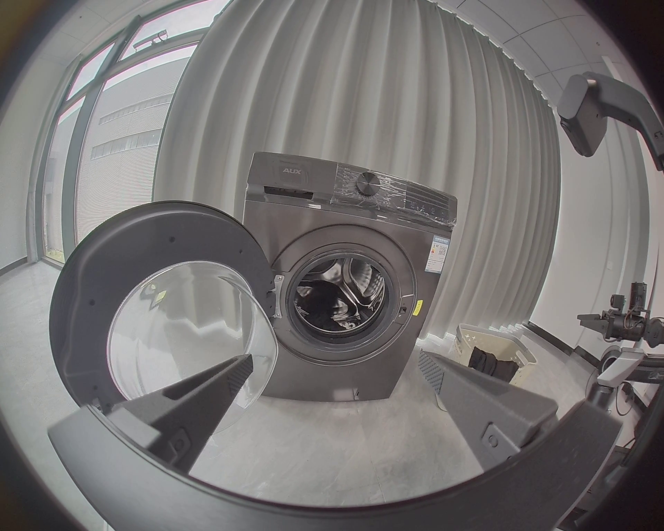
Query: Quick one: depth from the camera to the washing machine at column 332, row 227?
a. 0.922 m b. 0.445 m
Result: b
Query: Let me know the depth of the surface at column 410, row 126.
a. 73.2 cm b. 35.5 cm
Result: a
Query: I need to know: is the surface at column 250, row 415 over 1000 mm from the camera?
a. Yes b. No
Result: b
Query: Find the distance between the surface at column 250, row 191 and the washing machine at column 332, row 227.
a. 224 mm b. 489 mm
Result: a
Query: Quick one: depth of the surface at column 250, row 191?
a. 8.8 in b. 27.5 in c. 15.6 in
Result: c
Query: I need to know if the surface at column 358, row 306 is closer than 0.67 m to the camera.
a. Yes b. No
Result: b
